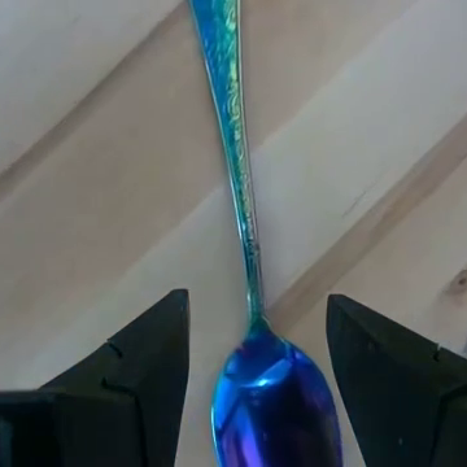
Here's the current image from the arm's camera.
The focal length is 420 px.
How much distance separates the camera from the spoon at column 275, row 428? Roughly is fine. Spell it out.
=> thirteen centimetres
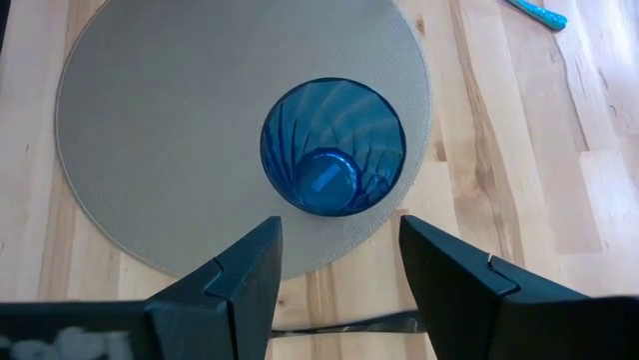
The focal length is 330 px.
How much distance separates the camera from the blue faceted cup at column 333, row 140? Roughly is fine. Spell it out.
=> thirty centimetres
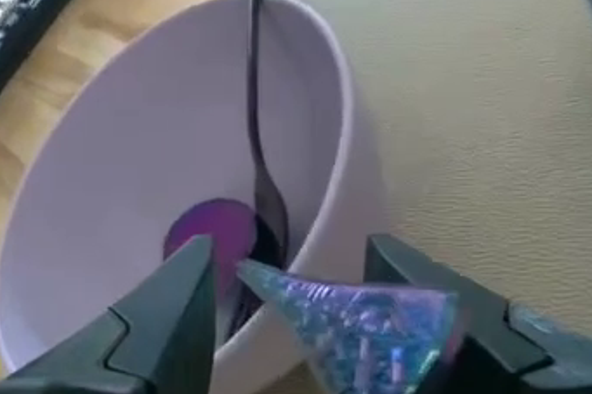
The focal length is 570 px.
How much distance separates the camera from the iridescent spoon at column 377, row 330? Roughly is fine. Spell it out.
=> seven centimetres
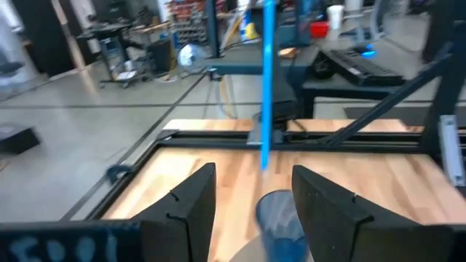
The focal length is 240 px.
How much distance separates the camera from the blue cup at column 282, row 233? Roughly is fine. Spell it out.
=> thirty centimetres
